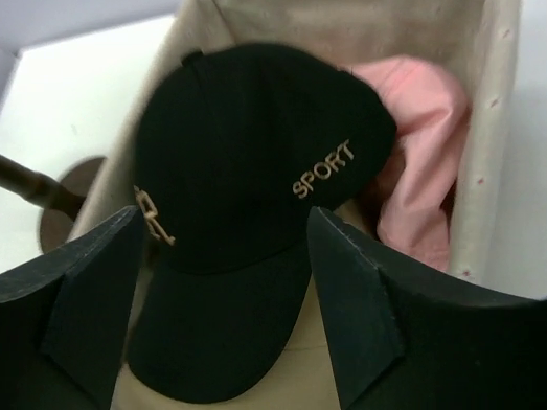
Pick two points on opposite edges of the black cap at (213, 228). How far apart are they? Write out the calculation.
Real size: about 23.7 cm
Edges: (134, 374), (309, 55)
Apparent size = sqrt((309 - 134)^2 + (374 - 55)^2) = 364 px
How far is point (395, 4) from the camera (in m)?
0.311
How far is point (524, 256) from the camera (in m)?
0.335
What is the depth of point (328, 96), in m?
0.243
